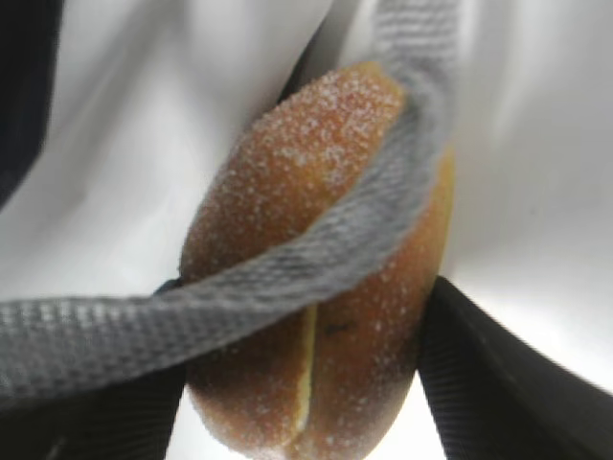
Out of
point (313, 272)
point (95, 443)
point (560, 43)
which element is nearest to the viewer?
point (95, 443)

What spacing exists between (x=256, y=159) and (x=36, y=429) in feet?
0.191

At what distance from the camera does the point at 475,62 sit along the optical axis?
118 mm

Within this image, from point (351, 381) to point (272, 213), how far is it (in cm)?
3.9

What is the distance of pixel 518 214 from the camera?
12.7 centimetres

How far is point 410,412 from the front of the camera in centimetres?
15.6

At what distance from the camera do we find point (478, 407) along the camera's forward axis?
8.3 cm

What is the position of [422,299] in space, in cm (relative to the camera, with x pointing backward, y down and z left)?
(-10.2, 1.9, -2.5)

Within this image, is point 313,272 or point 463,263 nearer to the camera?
point 313,272

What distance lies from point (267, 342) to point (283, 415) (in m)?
0.017

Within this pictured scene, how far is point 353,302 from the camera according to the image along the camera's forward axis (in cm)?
9.3

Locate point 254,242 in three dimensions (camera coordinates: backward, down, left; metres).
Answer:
(-0.094, 0.006, 0.011)

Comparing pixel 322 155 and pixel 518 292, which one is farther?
pixel 518 292

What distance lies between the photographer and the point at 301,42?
0.134 metres

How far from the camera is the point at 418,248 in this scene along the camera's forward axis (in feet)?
0.321

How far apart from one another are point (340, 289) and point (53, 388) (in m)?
0.051

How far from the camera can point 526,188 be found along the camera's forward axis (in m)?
0.125
